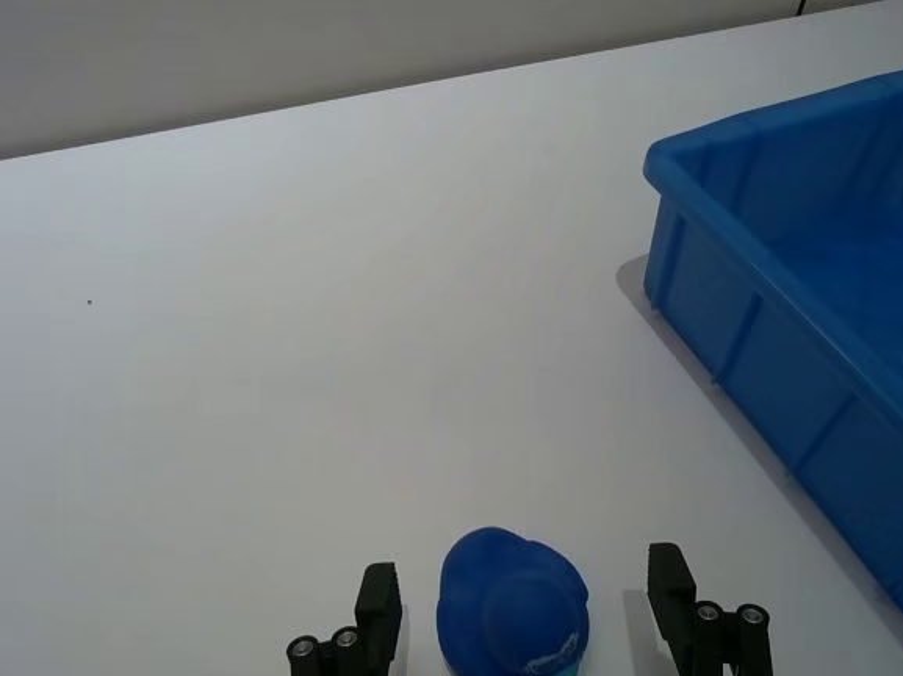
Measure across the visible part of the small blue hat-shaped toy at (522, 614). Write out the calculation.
True span ≈ 4.4 cm
Opposite edges: (437, 614), (587, 614)
Span in pixels = 587 - 437 = 150 px
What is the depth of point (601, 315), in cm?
28.1
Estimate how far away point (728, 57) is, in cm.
43.0
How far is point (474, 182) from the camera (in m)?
0.34
